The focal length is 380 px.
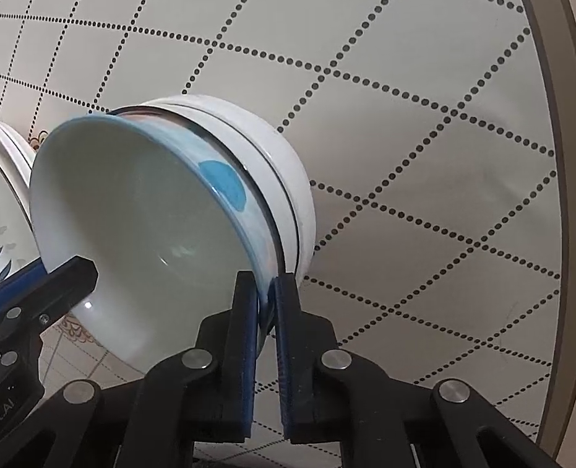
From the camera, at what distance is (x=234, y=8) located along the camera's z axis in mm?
165

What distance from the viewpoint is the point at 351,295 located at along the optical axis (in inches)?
8.41

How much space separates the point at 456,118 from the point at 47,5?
11.05 inches

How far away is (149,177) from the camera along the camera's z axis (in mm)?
171

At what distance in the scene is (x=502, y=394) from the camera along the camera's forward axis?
20.8 centimetres

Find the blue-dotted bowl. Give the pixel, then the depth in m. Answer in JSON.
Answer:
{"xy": [166, 236], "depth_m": 0.183}

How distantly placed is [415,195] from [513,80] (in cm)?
7.3

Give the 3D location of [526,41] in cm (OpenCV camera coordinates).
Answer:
(10.7, -7.9, 12.7)

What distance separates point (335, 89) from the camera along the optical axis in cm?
16.8

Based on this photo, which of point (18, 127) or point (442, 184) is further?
point (18, 127)

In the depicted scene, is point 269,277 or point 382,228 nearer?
point 269,277

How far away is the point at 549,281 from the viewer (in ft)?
0.552

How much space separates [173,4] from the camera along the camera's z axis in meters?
0.173

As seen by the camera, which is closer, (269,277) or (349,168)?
(269,277)

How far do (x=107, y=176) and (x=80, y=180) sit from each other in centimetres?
1.4

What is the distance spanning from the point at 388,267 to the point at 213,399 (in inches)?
5.61

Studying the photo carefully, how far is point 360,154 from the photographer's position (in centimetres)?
17.7

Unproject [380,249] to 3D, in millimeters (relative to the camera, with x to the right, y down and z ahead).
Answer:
(48, 9, 195)
